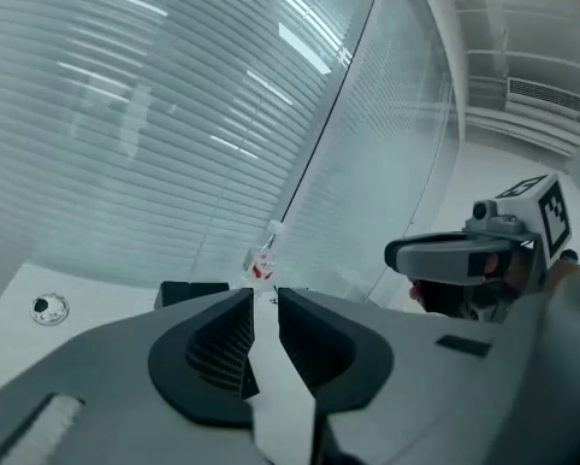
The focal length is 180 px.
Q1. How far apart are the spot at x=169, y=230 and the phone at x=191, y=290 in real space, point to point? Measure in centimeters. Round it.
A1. 14

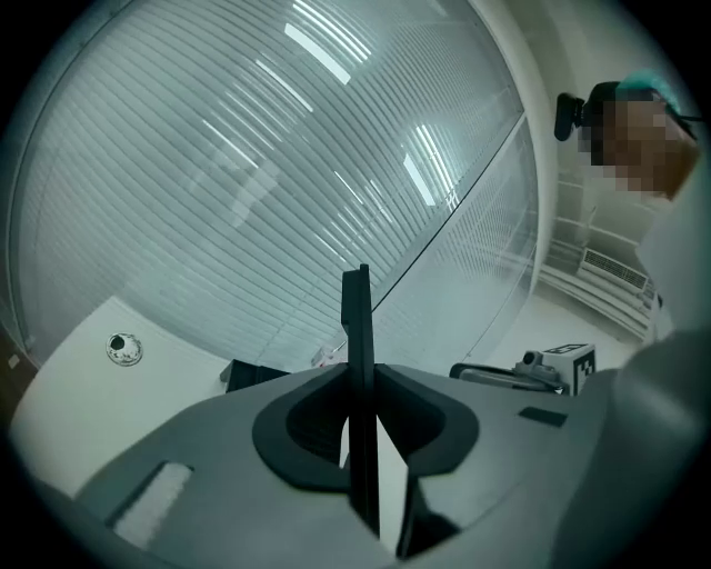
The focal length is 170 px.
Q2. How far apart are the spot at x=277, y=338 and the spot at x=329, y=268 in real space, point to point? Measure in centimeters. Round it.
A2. 22

